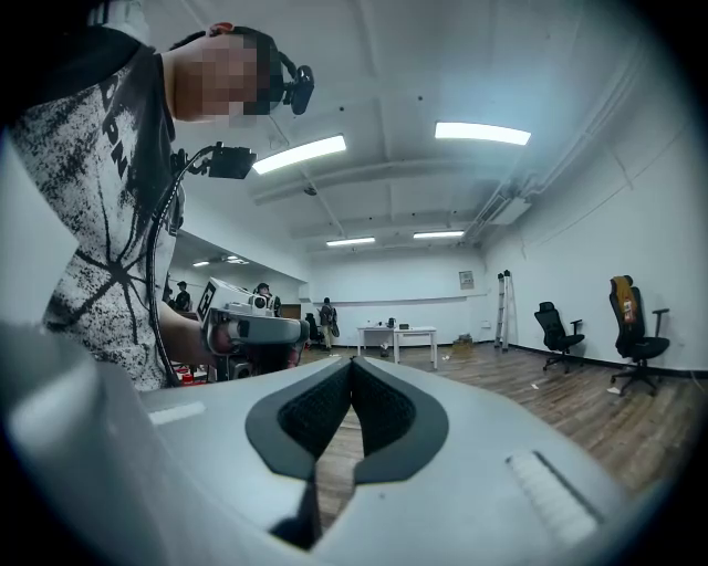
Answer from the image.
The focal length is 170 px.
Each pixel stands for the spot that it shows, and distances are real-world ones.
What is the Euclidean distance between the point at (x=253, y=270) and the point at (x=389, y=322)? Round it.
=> A straight line from the point at (x=253, y=270) to the point at (x=389, y=322) would be 5.3 m long.
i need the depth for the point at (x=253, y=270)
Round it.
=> Relative to the camera, the point at (x=253, y=270) sits at a depth of 5.9 m.
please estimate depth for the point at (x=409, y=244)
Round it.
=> Seen from the camera, the point at (x=409, y=244) lies at a depth of 4.9 m.
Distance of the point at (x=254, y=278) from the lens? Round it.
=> The estimated depth of the point at (x=254, y=278) from the camera is 5.8 m.
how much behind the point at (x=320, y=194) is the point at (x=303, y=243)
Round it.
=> The additional distance from the camera to the point at (x=303, y=243), beyond the point at (x=320, y=194), is 2.2 m.
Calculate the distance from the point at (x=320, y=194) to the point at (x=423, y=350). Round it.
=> From the point at (x=320, y=194) to the point at (x=423, y=350) it is 4.7 m.
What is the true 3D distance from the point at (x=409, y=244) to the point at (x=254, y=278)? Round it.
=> A straight line from the point at (x=409, y=244) to the point at (x=254, y=278) would be 5.6 m long.
